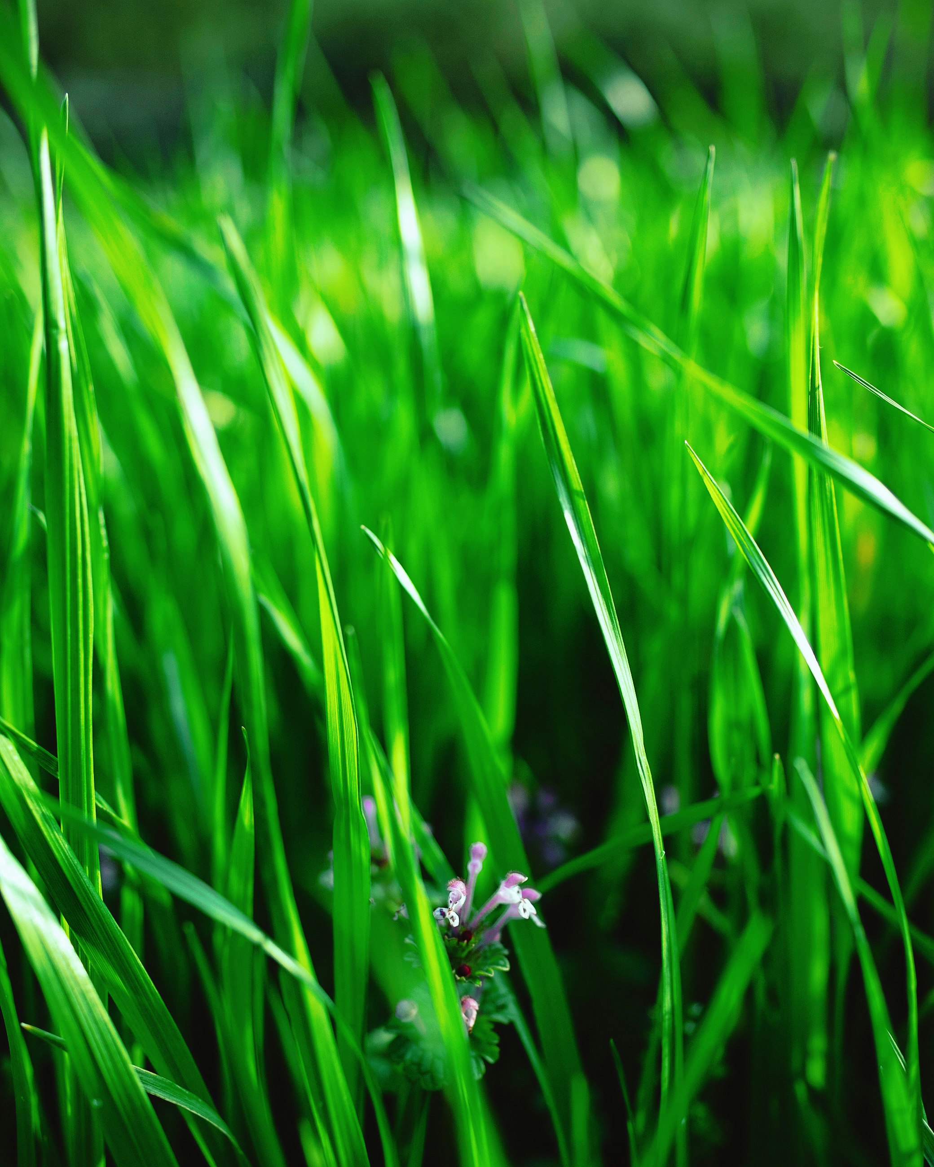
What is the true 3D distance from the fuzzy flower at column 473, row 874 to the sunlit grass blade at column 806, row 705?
7.1 centimetres

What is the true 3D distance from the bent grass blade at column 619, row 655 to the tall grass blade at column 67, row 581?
8.3 centimetres

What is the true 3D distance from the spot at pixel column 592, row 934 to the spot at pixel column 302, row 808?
7.4 centimetres

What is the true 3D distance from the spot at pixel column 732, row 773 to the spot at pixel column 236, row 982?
9.8 centimetres

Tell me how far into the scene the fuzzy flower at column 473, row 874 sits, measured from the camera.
18.1 centimetres

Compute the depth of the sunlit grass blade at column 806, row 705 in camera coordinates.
20.2 centimetres

